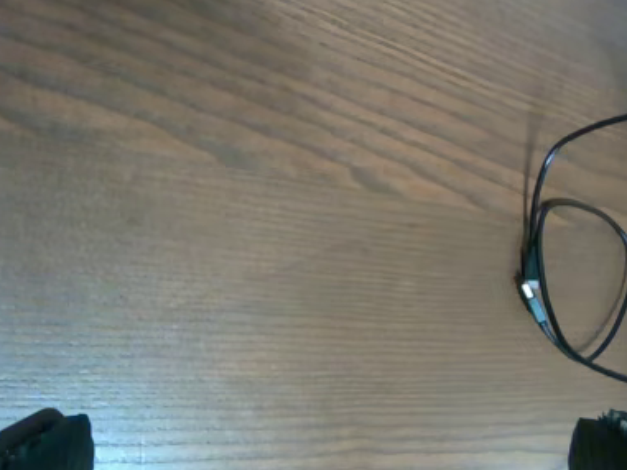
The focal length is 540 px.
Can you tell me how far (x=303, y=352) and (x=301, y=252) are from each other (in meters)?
0.06

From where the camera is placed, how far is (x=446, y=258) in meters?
0.35

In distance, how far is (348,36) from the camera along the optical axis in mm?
314

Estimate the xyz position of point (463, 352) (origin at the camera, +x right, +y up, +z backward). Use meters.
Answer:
(0.101, -0.080, -0.355)

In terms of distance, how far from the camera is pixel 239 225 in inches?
11.09

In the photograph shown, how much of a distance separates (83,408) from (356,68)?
0.23 m

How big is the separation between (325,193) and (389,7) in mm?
123

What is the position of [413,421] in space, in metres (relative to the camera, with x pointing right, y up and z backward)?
(0.064, -0.119, -0.335)

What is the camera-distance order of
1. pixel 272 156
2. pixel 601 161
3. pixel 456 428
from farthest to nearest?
pixel 601 161, pixel 456 428, pixel 272 156

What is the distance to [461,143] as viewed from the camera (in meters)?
0.35

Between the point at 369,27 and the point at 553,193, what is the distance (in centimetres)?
19.2

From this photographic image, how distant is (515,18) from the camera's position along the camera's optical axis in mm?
381

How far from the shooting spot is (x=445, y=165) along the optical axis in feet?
1.14

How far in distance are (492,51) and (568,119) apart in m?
0.09

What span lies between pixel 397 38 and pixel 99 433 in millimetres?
274

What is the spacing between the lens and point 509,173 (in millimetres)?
377

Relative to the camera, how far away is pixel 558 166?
0.40 metres

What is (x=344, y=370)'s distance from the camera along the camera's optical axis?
0.31 metres

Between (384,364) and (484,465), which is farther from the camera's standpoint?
(484,465)

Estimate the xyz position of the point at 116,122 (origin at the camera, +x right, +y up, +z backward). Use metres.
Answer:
(-0.092, 0.052, -0.254)

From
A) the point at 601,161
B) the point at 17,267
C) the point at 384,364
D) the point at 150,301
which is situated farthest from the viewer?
the point at 601,161

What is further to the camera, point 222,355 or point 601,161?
point 601,161

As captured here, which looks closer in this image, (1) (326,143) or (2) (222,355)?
(2) (222,355)
